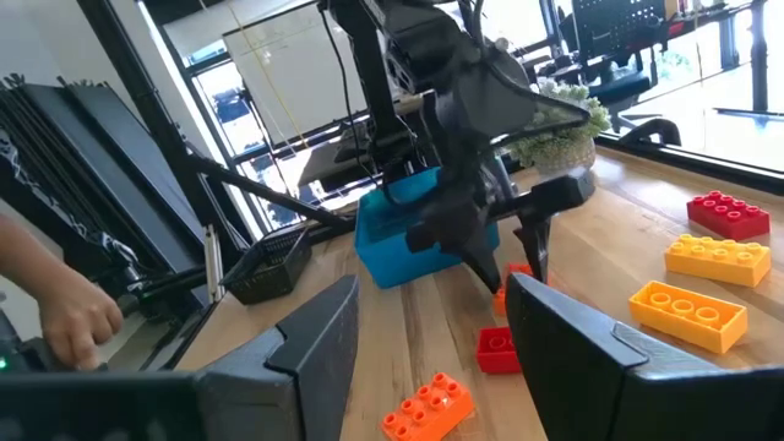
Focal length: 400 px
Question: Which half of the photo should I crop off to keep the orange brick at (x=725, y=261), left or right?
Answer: Left.

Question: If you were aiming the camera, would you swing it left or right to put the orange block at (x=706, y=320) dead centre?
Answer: Right.

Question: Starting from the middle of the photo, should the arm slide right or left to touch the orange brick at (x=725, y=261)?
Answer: Right.

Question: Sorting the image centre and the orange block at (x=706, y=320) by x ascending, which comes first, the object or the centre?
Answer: The centre.

